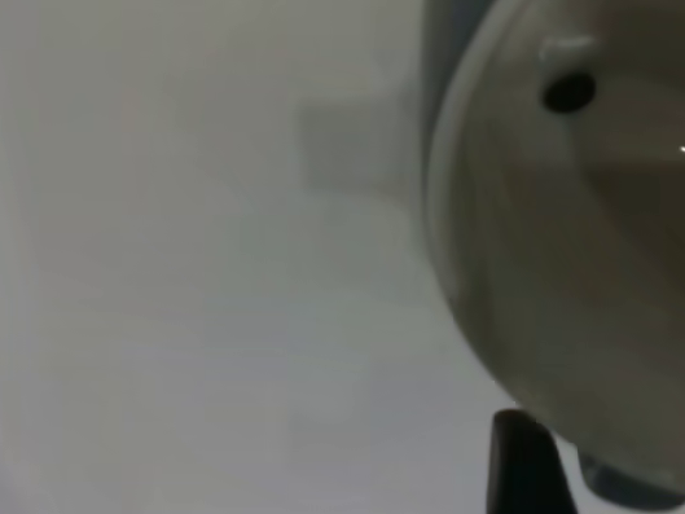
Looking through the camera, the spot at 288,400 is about 10.5 in away.
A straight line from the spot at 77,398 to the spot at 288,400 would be 3.2 in long.
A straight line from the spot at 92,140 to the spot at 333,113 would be 2.7 in long.
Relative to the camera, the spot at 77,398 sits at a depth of 11.5 in.
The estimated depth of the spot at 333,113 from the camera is 7.8 in.
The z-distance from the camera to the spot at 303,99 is 7.8 in.
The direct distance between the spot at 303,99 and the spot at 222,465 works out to 6.2 in.
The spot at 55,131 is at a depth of 8.8 in.
